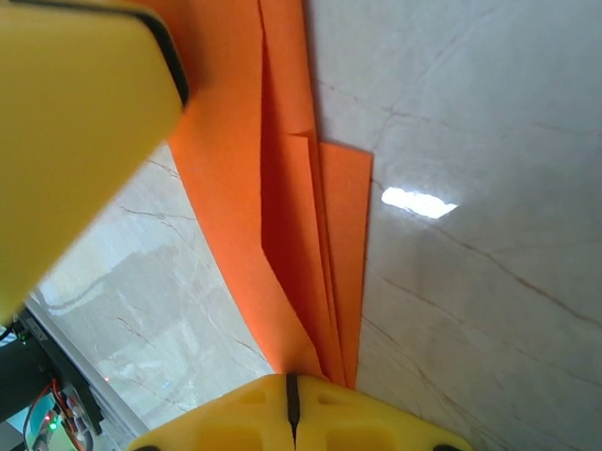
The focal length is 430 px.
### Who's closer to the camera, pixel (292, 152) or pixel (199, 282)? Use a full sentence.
Of pixel (199, 282) and pixel (292, 152), the one nearer the lens is pixel (292, 152).

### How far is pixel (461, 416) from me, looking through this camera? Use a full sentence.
Relative to the camera, pixel (461, 416) sits at a depth of 2.5 inches.

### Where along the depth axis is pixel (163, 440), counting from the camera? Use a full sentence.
Relative to the camera, pixel (163, 440) sits at a depth of 2.5 inches.

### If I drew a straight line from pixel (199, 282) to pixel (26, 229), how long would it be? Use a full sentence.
The 3D distance between pixel (199, 282) and pixel (26, 229) comes to 2.4 inches.

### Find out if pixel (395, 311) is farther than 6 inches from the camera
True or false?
False.

